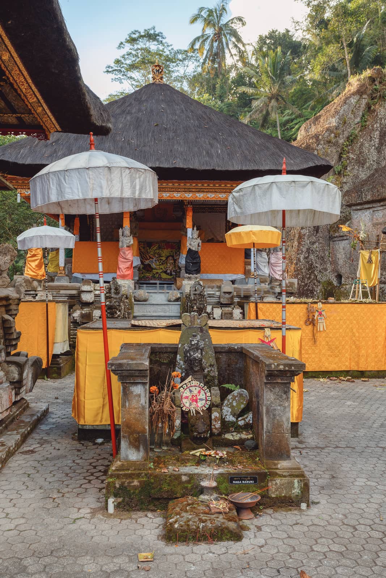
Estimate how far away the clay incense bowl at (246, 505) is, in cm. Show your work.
Edges: (227, 497), (260, 497)
Real span ≈ 27.3 cm
Span in the image = 260 − 227 = 33 px
Focal length ≈ 450 px
Distance from the camera = focal length × real span ÷ span in the image = 450 × 27.3 ÷ 33 = 372.3 cm
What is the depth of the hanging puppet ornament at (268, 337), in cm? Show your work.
Edges: (259, 339), (279, 348)
Real span ≈ 31.5 cm
Span in the image = √((279 − 259)² + (348 − 339)²) = 22 px
Distance from the camera = focal length × real span ÷ span in the image = 450 × 31.5 ÷ 22 = 644.3 cm
